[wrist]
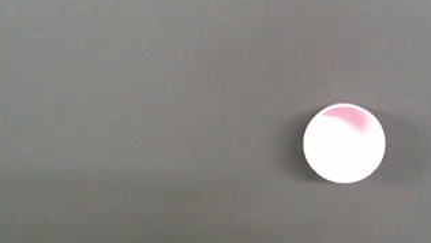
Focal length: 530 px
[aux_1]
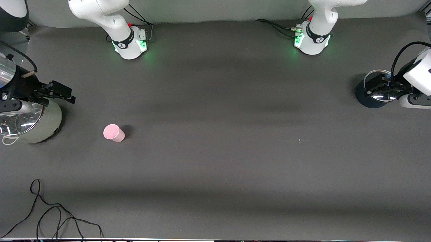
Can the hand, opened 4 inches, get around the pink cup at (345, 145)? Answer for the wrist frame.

Yep

